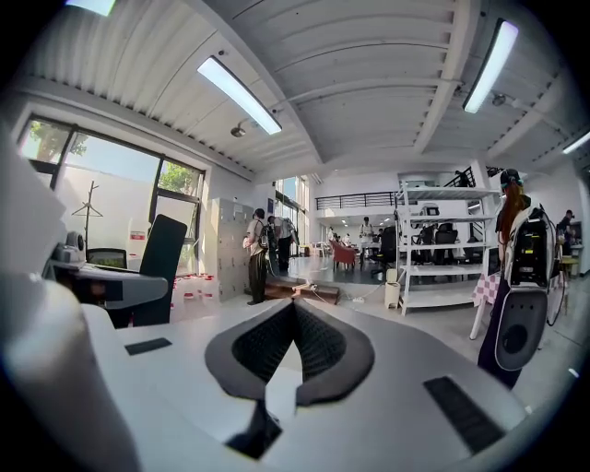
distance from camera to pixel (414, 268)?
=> roughly 5.6 ft
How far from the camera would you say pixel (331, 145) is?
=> roughly 7.5 ft
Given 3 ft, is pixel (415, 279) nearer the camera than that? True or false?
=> false
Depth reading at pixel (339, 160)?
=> roughly 8.2 ft
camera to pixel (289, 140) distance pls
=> roughly 7.2 ft
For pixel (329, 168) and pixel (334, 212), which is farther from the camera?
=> pixel (334, 212)
